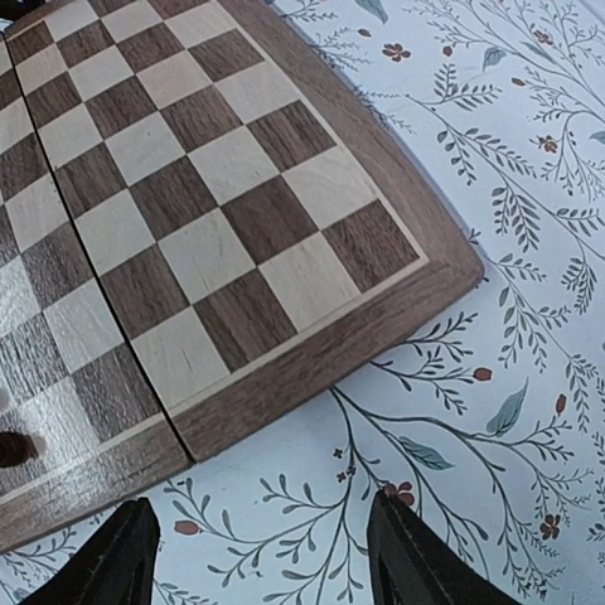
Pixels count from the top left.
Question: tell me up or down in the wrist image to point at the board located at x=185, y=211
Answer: up

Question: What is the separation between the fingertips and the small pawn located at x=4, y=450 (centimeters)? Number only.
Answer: 12.3

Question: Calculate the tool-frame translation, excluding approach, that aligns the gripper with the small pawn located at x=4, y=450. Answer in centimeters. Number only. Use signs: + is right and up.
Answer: [-10.7, -3.6]

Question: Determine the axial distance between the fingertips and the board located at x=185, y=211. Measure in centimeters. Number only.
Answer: 11.8

